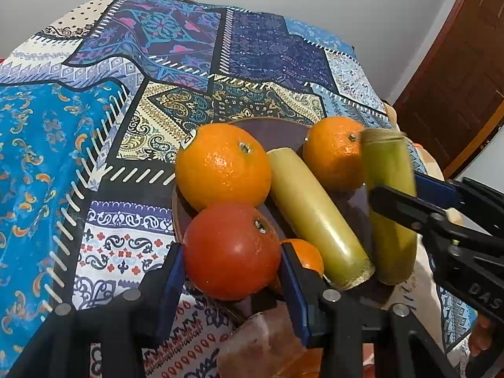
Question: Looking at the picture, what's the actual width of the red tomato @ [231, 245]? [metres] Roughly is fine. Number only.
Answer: 0.04

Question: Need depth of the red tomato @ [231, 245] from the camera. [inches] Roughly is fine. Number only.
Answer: 4

